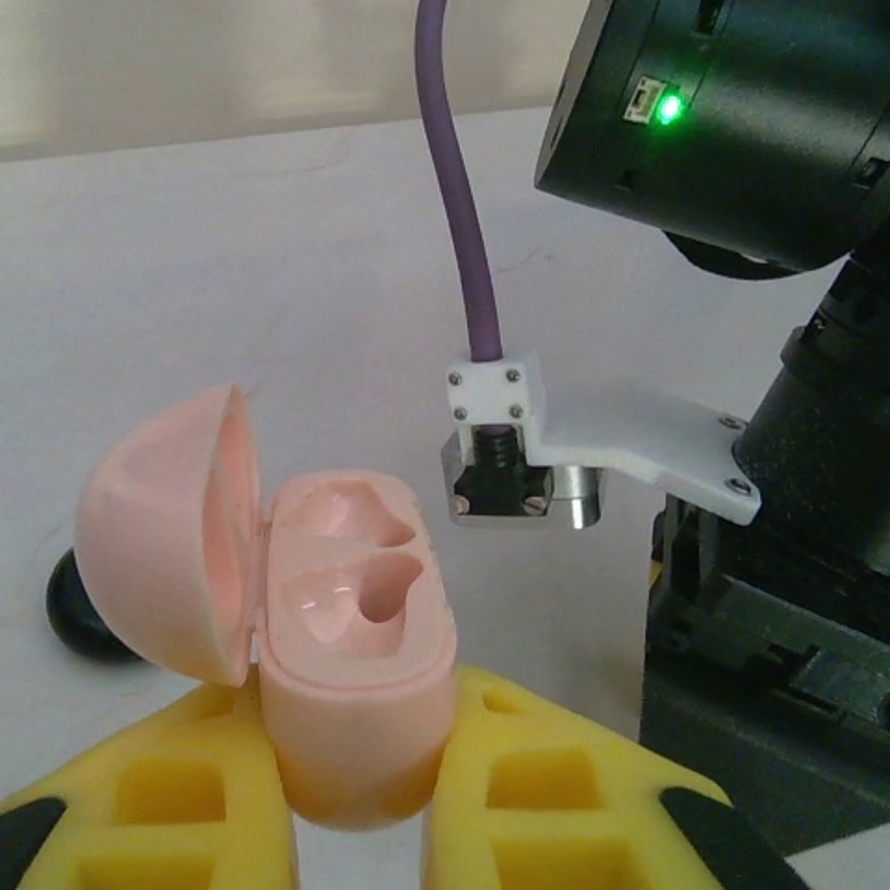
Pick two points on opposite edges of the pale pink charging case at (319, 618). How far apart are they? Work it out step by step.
Physical span ~ 4.5 cm
Edges: (131, 434), (444, 740)
Span in the image = sqrt((444 - 131)**2 + (740 - 434)**2) = 438 px
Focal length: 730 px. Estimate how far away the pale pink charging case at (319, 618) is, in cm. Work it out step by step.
Distance = focal length * physical span / span in the image = 730 * 4.5 / 438 = 7.5 cm
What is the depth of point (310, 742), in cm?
6.7
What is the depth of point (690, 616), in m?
0.163
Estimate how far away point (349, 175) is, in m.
0.524
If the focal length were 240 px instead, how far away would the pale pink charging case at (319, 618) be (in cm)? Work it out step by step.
Distance = focal length * physical span / span in the image = 240 * 4.5 / 438 = 2.5 cm
